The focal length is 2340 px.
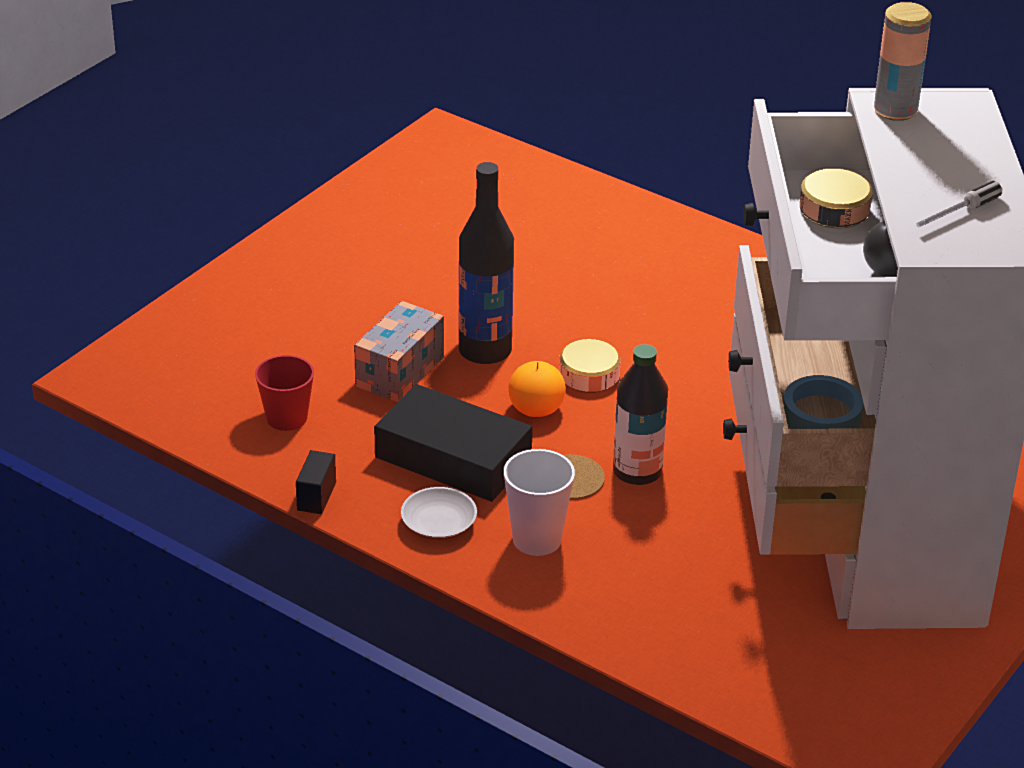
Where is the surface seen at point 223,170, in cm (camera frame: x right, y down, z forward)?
(-66.1, -48.9, 536.6)

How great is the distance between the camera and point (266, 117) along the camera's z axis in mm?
5553

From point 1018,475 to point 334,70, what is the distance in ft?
9.78

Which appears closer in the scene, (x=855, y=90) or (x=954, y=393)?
(x=954, y=393)

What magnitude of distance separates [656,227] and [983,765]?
1.11 meters

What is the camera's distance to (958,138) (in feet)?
9.05

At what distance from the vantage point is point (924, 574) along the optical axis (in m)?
2.82

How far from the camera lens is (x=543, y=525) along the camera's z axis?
9.620 ft

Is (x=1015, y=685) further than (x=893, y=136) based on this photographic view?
Yes

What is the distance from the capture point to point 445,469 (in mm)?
3063

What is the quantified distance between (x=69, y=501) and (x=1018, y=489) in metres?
1.23

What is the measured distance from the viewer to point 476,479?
304.3 centimetres

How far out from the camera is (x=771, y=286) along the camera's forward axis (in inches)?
118.01

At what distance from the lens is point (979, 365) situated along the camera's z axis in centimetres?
263.0

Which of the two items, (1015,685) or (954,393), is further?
(1015,685)

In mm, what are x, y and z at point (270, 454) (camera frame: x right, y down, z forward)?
(-322, 94, 3122)

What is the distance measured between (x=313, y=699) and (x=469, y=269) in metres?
0.73
